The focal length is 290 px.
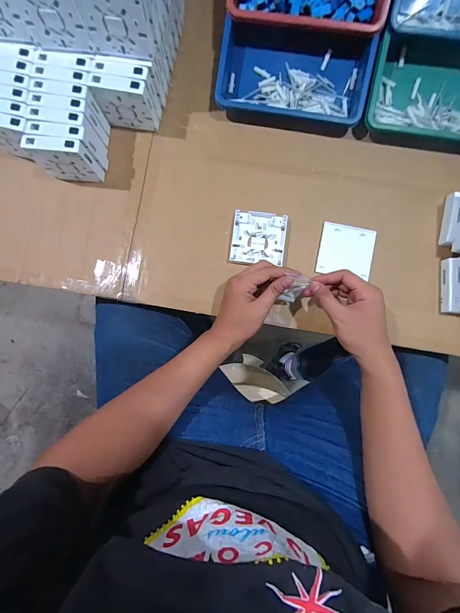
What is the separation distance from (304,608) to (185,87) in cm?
68.8

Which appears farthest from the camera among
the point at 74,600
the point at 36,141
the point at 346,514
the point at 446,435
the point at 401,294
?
the point at 446,435

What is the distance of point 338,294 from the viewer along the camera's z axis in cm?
42.9

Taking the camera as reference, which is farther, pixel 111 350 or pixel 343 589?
pixel 111 350

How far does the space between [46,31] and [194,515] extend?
65.2 cm

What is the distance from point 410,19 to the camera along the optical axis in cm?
43.8

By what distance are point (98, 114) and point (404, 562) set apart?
73.6 cm

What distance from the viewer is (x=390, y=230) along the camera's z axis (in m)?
0.510

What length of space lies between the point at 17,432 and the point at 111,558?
1261mm

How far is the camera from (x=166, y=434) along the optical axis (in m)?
0.392

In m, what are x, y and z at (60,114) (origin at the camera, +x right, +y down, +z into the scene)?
(-0.249, -0.280, 0.425)

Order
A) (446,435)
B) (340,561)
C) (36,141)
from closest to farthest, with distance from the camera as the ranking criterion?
(340,561), (36,141), (446,435)

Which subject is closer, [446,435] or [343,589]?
[343,589]

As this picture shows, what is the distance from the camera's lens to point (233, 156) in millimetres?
507

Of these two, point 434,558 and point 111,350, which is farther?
point 111,350

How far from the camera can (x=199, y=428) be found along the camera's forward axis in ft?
1.330

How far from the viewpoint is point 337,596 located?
0.213 m

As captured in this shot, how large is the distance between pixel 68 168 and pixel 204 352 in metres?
0.376

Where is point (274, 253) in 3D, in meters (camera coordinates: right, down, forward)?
(0.075, -0.088, 0.484)

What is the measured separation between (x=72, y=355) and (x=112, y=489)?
104.0 cm

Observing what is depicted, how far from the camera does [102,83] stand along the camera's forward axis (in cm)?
43.2

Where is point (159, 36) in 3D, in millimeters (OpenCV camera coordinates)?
(-105, -400, 431)

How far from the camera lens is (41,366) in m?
1.224
